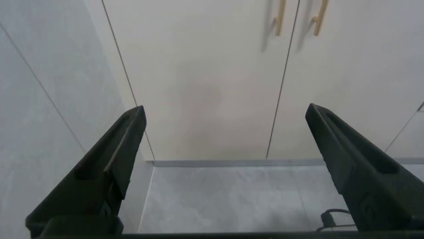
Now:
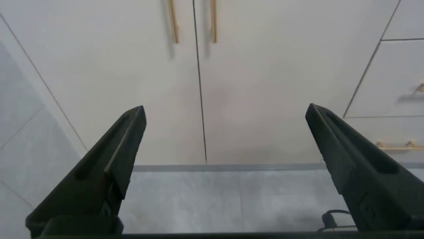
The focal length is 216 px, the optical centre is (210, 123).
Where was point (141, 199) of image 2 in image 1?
[197, 194]
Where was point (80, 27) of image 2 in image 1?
[181, 18]
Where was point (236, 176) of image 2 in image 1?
[286, 170]
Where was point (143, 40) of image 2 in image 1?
[241, 32]
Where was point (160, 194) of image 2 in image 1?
[215, 188]
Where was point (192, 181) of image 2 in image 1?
[244, 175]
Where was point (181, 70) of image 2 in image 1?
[269, 63]
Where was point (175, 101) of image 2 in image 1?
[253, 94]
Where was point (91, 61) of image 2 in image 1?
[182, 53]
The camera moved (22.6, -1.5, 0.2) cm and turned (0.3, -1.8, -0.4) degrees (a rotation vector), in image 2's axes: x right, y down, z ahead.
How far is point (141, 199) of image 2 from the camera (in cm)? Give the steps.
Match in image 1: (197, 194)
Lens distortion: small
Corrected for the turn = (197, 194) rotated by (-0.3, 1.8, 0.4) degrees = (203, 195)
Disparity in x = 203 − 141 = 62 px
Pixels from centre = 203 − 210 = -7 px
Depth = (focal length × move right − pixels from centre × move ahead) ÷ disparity = (216 × 22.6 − (-7) × 0.2) ÷ 62 = (4881.6 − (-1.4)) ÷ 62 = 4883 ÷ 62 = 78.8 cm
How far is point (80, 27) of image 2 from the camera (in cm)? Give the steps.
Match in image 1: (181, 18)
Lens distortion: small
Corrected for the turn = (181, 18) rotated by (-0.3, 1.8, 0.4) degrees = (189, 20)
Disparity in x = 189 − 80 = 109 px
Pixels from centre = 189 − 210 = -21 px
Depth = (focal length × move right − pixels from centre × move ahead) ÷ disparity = (216 × 22.6 − (-21) × 0.2) ÷ 109 = (4881.6 − (-4.2)) ÷ 109 = 4885.8 ÷ 109 = 44.8 cm
